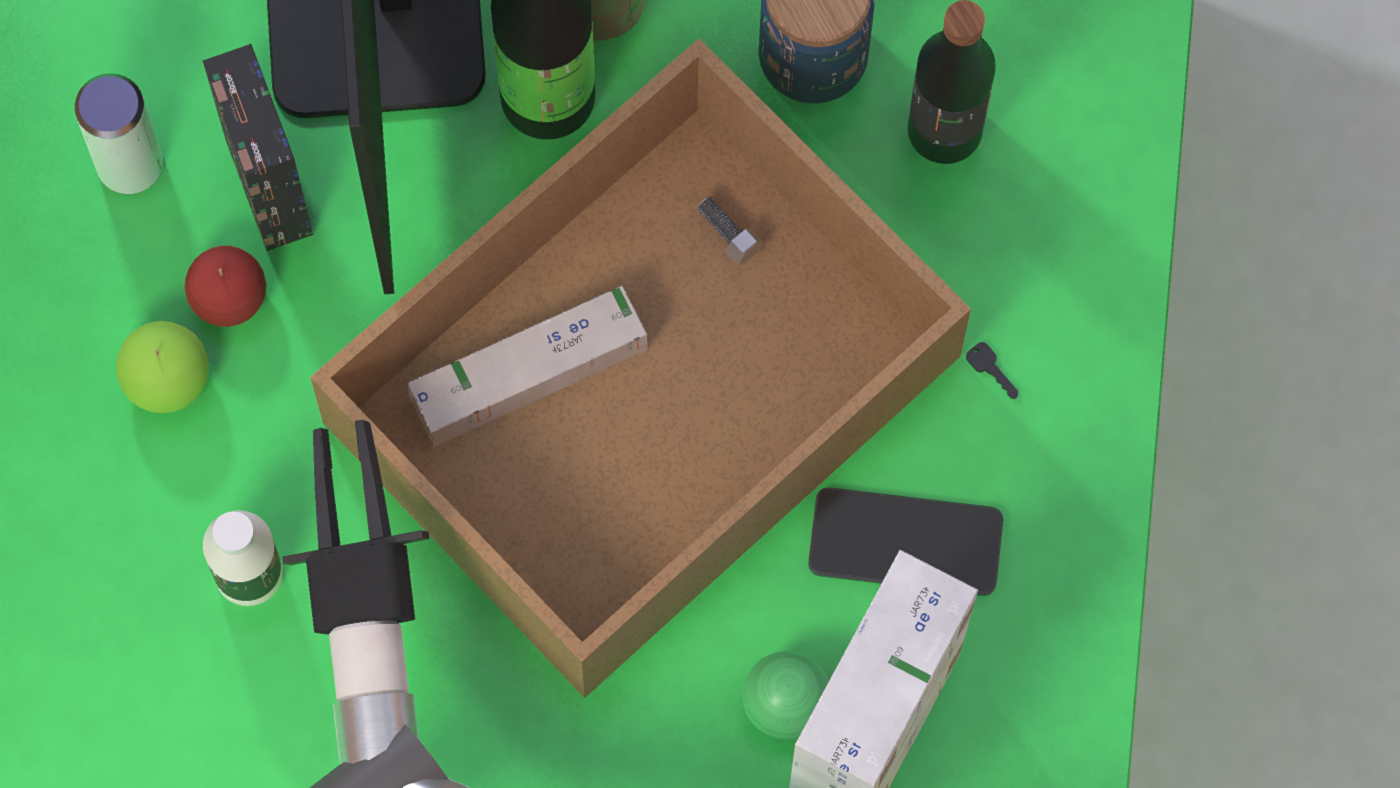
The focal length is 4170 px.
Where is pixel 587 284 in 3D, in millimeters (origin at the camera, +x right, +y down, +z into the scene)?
(-88, -86, 3277)

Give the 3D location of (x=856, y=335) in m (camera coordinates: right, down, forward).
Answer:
(0.122, -0.046, 3.266)

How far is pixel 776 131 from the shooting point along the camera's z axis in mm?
3190

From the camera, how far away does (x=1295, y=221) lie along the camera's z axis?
399.1 centimetres

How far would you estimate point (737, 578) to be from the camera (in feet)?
10.535

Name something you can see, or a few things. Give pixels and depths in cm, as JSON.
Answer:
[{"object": "box", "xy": [885, 680], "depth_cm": 297.8}, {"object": "can", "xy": [119, 133], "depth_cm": 317.4}]

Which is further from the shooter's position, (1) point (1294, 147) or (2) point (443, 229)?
(1) point (1294, 147)

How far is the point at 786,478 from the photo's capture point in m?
3.117

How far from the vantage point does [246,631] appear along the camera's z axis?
3196mm

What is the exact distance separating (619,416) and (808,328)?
0.164 meters

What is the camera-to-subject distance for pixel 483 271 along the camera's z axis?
126.67 inches

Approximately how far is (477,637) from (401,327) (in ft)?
0.804

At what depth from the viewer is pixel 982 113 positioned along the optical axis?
10.614ft

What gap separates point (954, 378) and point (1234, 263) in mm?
791

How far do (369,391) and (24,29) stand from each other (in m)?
0.419

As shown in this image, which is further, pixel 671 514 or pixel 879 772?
pixel 671 514

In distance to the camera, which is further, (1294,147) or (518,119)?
(1294,147)

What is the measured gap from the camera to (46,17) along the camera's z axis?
3342mm
